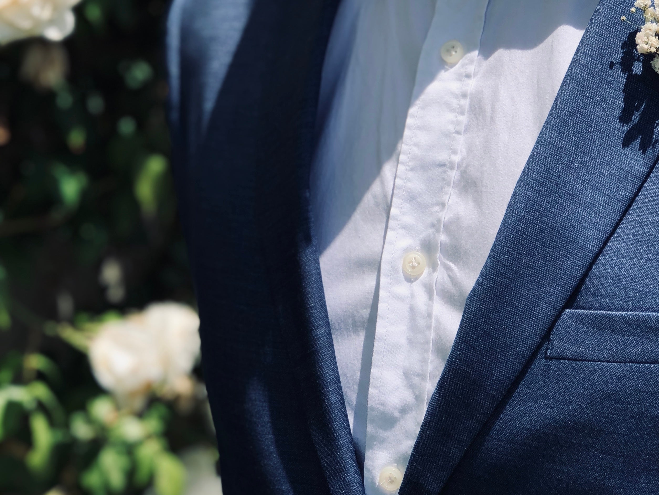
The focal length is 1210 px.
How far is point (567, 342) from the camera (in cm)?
51.0
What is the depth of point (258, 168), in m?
0.603
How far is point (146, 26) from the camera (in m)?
0.928
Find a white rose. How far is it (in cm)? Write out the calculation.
Location: (147, 354)
Edge pixels: (98, 381), (199, 322)
Size in pixels = √((199 − 98)² + (381 − 322)²) = 117 px
Actual size ≈ 7.9 cm
Distance = focal length × actual size ÷ size in pixels = 1210 × 7.9 ÷ 117 = 81.7 cm
